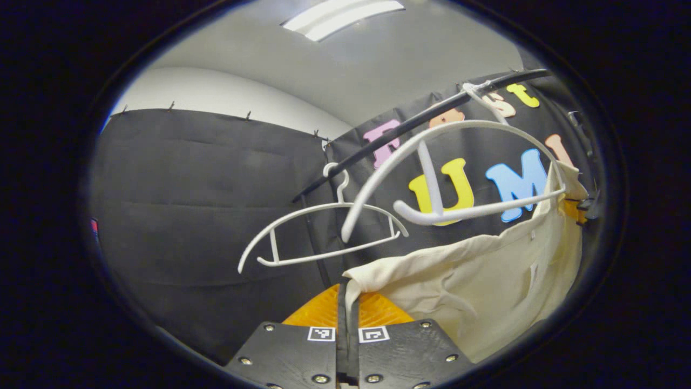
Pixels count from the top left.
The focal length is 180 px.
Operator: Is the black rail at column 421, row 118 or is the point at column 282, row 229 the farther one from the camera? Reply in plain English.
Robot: Between the black rail at column 421, row 118 and the point at column 282, row 229, the object deeper in the scene is the point at column 282, row 229.
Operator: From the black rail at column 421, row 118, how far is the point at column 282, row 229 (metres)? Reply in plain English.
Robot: A straight line from the black rail at column 421, row 118 to the point at column 282, row 229 would be 0.851 metres long.
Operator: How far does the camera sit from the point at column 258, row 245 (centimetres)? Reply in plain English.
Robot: The estimated depth of the point at column 258, row 245 from the camera is 72.6 centimetres.
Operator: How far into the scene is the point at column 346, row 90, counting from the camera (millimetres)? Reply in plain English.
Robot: The point at column 346, row 90 is at a depth of 2177 millimetres.
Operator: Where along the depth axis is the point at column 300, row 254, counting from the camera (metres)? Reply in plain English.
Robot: In camera coordinates, the point at column 300, row 254 has a depth of 0.852 metres.
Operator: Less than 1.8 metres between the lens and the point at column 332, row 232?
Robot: Yes.
